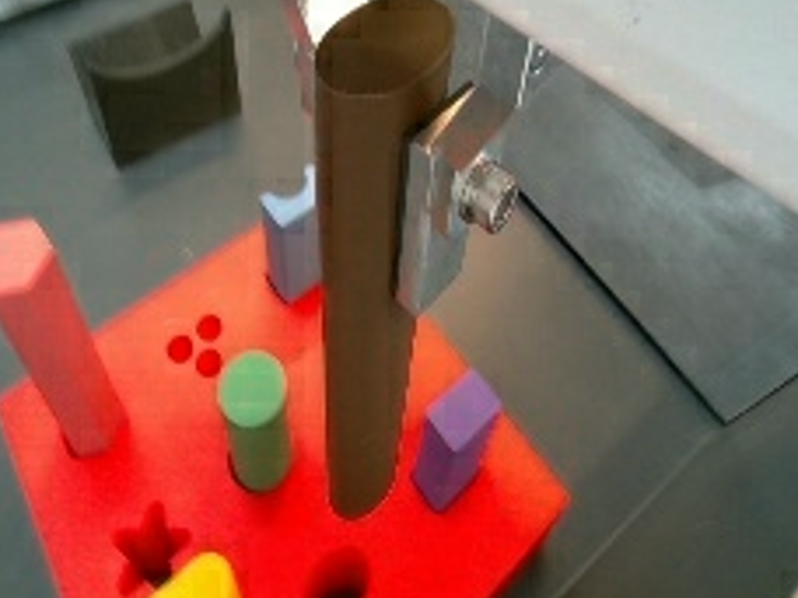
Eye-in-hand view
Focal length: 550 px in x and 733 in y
> If the wrist camera were aimed at the green cylinder seen at <253, 389>, which way should it pan to aim at the purple block seen at <460, 421>, left or right?
Right.
> Does a tool sliding straight from the green cylinder seen at <253, 389> to the purple block seen at <460, 421> move toward the image's right edge?
Yes.
